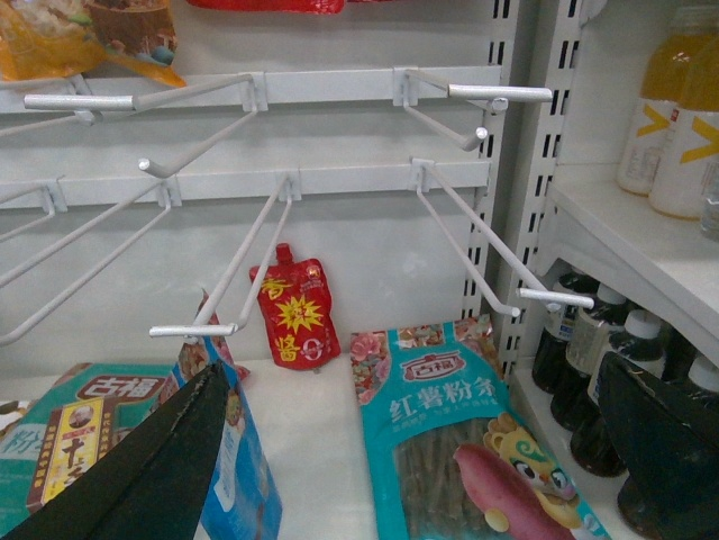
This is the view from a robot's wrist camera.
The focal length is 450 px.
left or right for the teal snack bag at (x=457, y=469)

right

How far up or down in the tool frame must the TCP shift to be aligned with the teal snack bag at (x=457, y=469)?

down: 0.300 meters

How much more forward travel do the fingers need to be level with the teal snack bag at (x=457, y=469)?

about 0.203 meters

